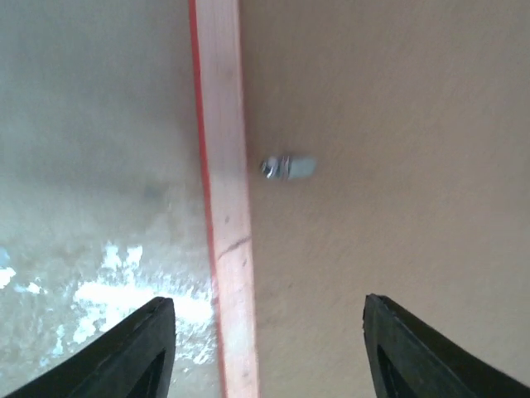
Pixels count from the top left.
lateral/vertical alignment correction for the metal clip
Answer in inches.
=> right by 0.3, up by 0.9
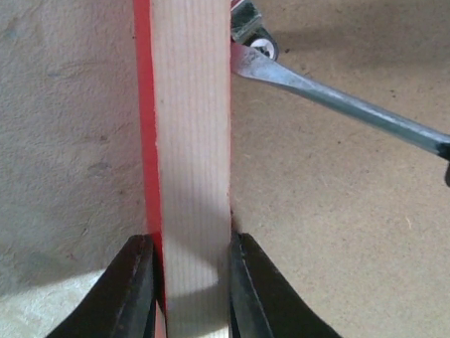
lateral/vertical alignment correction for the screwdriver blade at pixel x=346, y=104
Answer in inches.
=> right by 1.4, up by 1.4
